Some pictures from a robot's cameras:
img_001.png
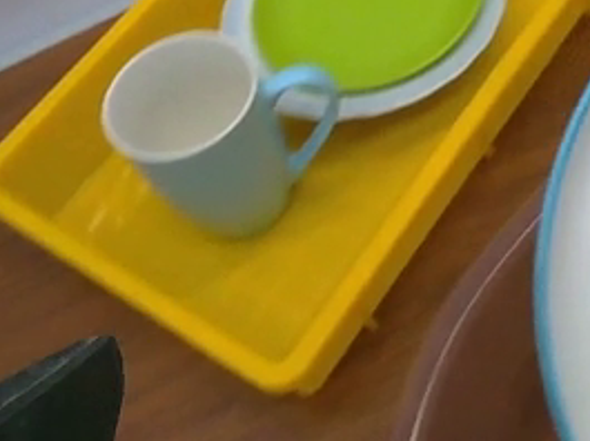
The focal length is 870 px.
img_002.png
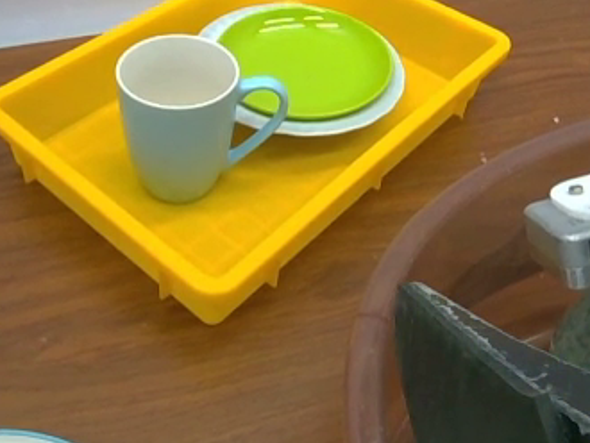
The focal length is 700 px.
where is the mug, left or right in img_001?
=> Left
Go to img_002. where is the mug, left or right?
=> Left
